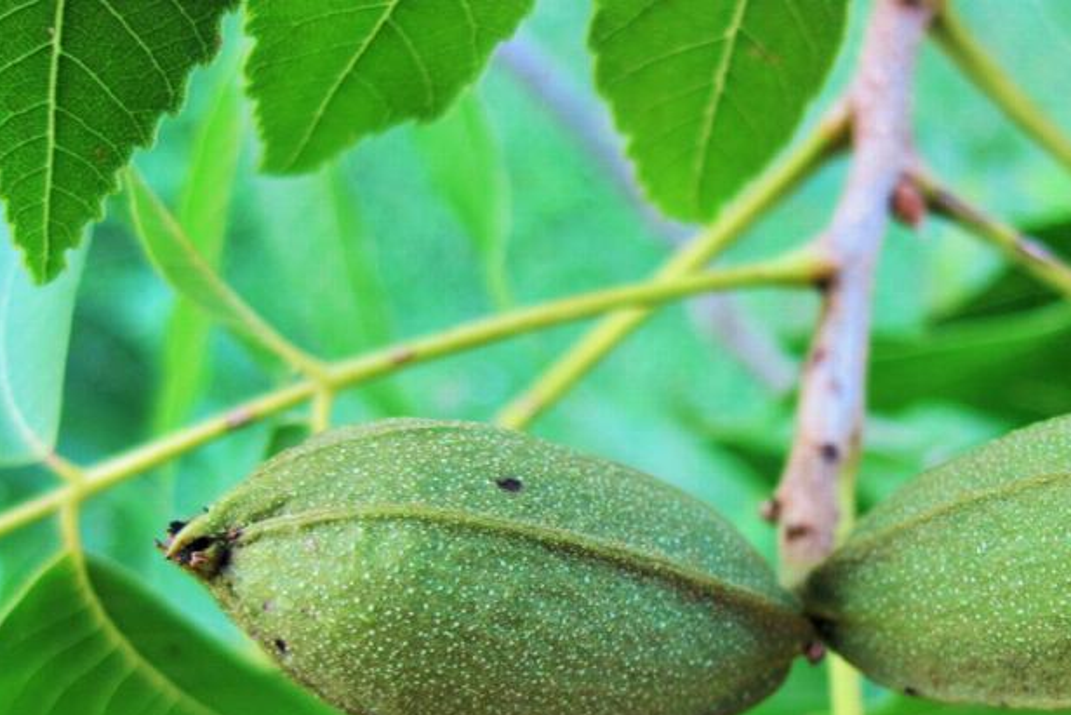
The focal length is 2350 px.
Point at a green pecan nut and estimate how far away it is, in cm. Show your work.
Position in the image: (496, 587)
Edge pixels: (178, 529), (804, 644)
Apparent span = sqrt((804 - 178)**2 + (644 - 529)**2) = 636 px
True span ~ 4.6 cm
Depth = focal length * true span / apparent span = 2350 * 4.6 / 636 = 17.0 cm
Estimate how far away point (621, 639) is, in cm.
17.3
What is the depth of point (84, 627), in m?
0.201
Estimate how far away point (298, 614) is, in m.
0.165
